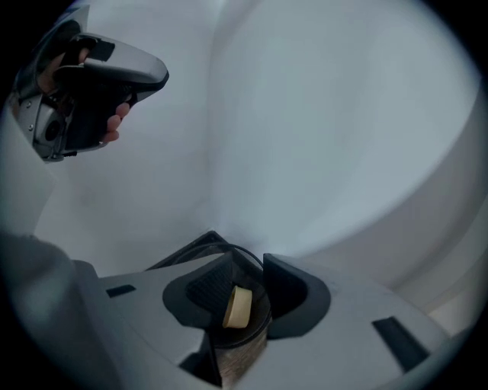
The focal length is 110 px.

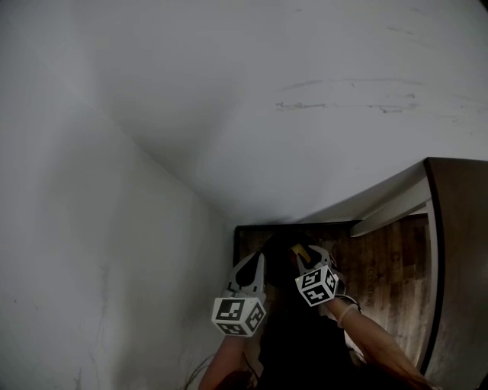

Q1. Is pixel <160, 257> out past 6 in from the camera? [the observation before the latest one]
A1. yep

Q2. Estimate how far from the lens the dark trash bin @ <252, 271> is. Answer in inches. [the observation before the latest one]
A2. 17.1 in

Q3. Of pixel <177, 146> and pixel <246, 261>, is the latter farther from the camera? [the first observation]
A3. yep

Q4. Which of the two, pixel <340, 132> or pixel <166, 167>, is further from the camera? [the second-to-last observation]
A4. pixel <166, 167>

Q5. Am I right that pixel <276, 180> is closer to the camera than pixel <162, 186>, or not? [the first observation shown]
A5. yep

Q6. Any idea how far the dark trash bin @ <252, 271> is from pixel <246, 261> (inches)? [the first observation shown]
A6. 2.3 in

